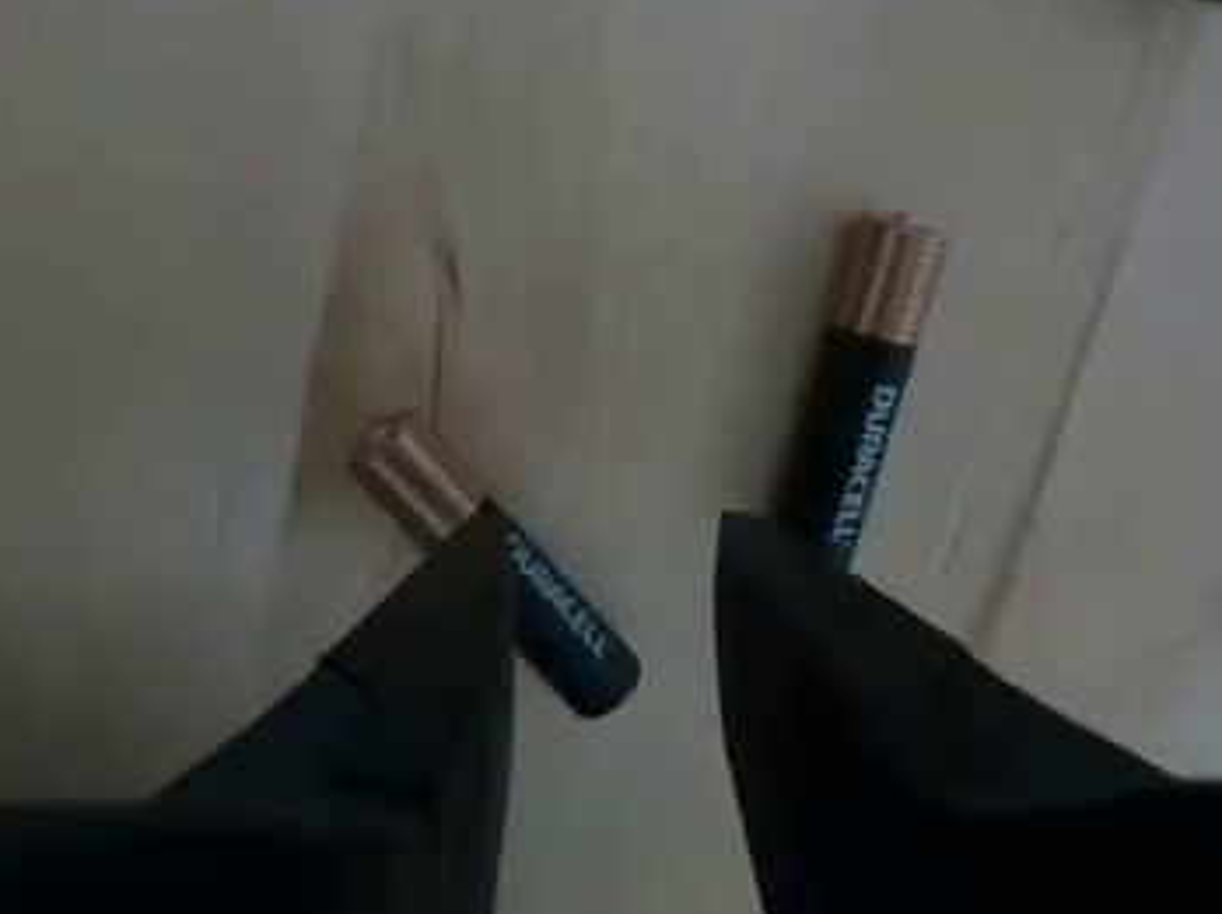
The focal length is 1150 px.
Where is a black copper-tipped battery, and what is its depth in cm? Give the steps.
Position in the image: (894, 246)
Edges: (813, 380), (901, 403)
Size in pixels = sqrt((901 - 813)**2 + (403 - 380)**2) = 91 px
Actual size ~ 1.0 cm
Distance from the camera = focal length * actual size / size in pixels = 1150 * 1.0 / 91 = 12.6 cm
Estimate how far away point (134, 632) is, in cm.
13.9
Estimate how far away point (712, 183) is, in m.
0.131
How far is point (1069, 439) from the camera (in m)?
0.143
